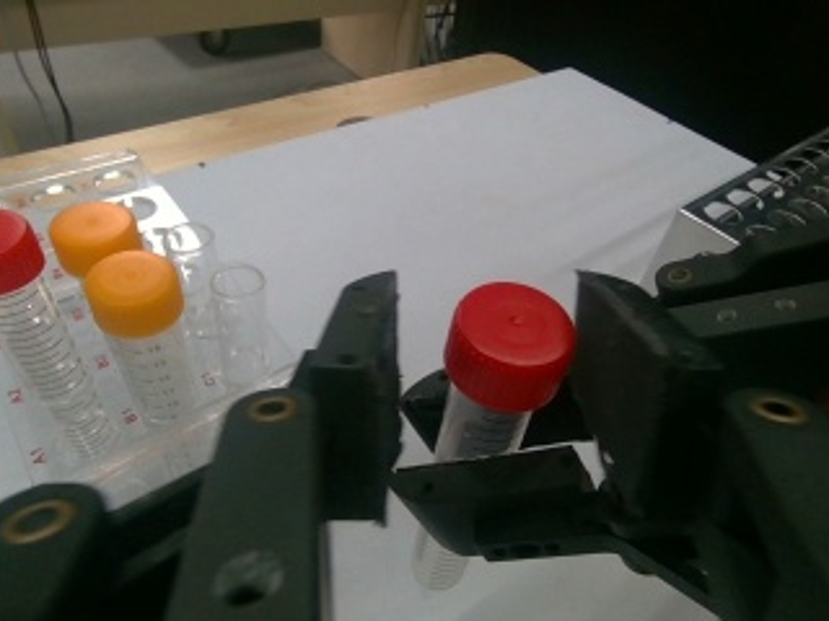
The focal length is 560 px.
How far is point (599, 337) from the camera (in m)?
0.091
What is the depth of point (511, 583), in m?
0.212
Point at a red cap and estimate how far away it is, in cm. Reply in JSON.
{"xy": [511, 332], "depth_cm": 8.4}
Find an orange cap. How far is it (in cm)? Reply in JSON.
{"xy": [133, 291], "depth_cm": 13.1}
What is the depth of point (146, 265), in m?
0.137
